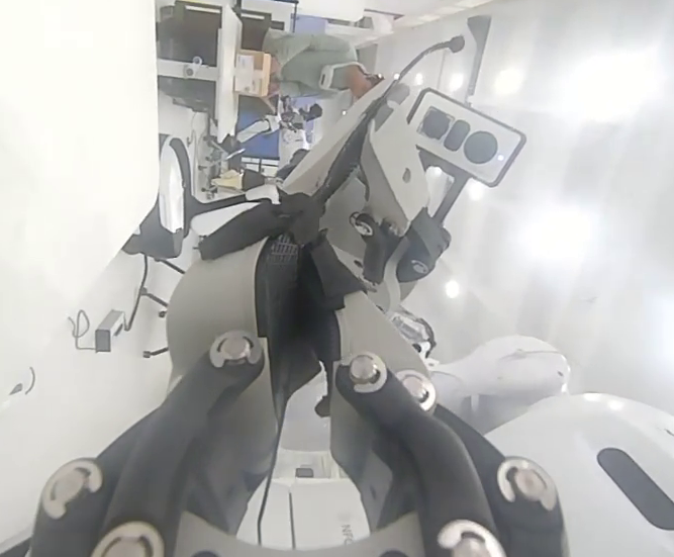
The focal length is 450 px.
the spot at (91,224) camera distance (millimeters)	448
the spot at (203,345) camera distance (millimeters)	112
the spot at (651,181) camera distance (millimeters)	4425
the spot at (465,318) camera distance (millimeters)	6045
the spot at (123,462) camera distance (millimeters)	77
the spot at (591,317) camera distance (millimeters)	4949
